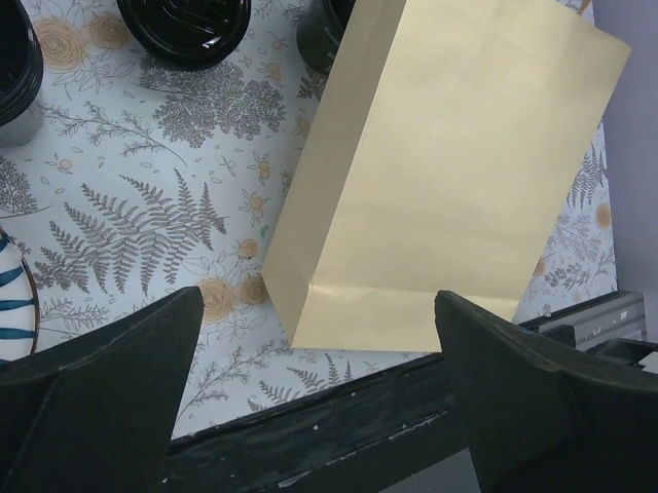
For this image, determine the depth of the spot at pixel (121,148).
13.1 inches
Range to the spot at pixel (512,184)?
12.1 inches
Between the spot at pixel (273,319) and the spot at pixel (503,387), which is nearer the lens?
The spot at pixel (503,387)
